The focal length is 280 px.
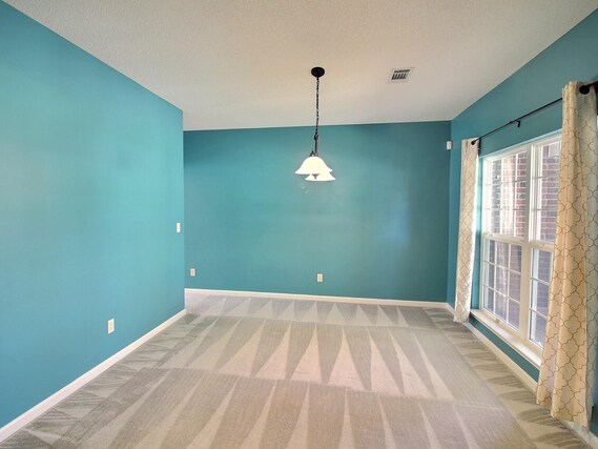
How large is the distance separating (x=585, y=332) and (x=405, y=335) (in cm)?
174

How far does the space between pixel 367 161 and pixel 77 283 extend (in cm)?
387

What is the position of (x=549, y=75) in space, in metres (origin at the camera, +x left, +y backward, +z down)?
(-1.90, -2.25, -1.14)

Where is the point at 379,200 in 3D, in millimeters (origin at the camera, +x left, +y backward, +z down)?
(-1228, -4389, -373)

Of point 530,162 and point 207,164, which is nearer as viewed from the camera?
point 530,162

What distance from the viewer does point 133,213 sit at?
2.84 meters

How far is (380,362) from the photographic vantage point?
276 centimetres

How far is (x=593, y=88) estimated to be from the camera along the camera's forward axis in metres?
1.83

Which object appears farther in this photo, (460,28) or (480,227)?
(480,227)

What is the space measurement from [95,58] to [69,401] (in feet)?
9.13

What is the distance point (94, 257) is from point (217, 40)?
2.06 m

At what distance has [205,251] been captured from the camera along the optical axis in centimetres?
472

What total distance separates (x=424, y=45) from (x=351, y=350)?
2.83 metres

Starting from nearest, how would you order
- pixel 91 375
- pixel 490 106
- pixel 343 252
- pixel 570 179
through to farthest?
pixel 570 179 < pixel 91 375 < pixel 490 106 < pixel 343 252

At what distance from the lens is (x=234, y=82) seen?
2.81 metres

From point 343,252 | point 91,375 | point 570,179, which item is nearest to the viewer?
point 570,179

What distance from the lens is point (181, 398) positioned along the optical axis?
2.13 m

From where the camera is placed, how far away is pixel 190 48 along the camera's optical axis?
2.20 m

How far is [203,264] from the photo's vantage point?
4.73 meters

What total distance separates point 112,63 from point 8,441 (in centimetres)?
291

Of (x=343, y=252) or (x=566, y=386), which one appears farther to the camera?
(x=343, y=252)

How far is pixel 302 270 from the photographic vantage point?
4.54m

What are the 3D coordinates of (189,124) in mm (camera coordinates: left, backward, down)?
(1724, -4303, -1563)
